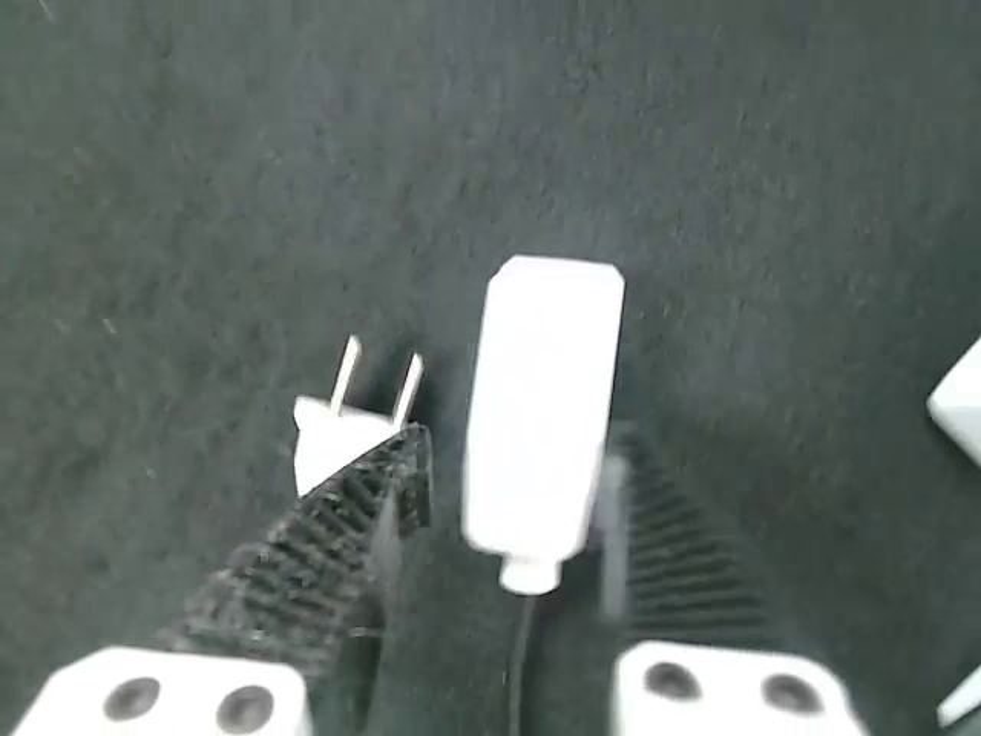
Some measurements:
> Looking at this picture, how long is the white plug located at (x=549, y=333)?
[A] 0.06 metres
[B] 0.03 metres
A
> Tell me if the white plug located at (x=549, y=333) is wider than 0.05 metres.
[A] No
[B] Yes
A
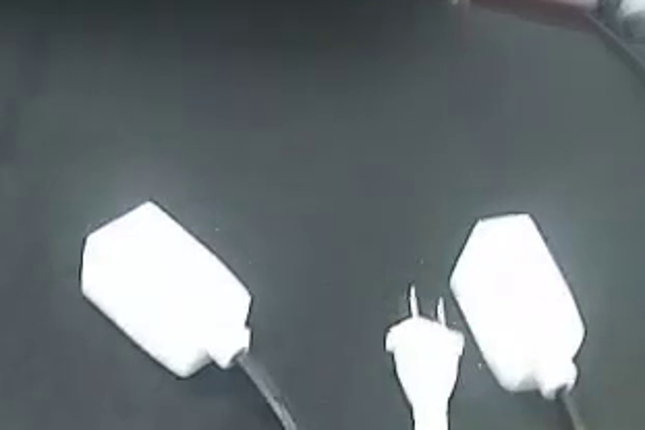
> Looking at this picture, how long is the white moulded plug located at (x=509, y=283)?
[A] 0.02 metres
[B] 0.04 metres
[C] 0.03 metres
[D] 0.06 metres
D
